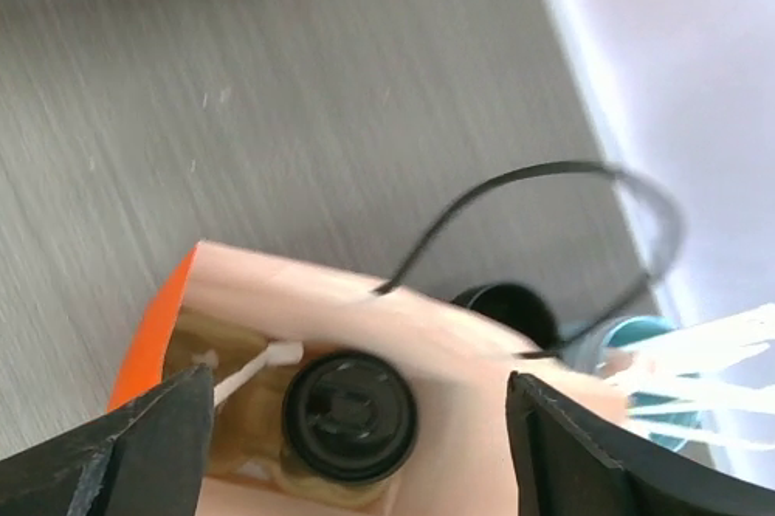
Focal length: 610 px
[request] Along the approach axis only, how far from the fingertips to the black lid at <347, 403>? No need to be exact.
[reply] 12 centimeters
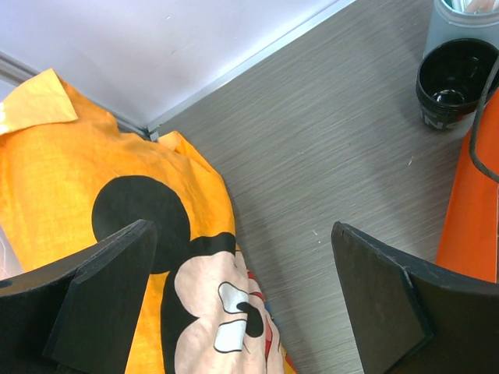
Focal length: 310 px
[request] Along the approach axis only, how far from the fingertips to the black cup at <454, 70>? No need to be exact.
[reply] 30 centimeters
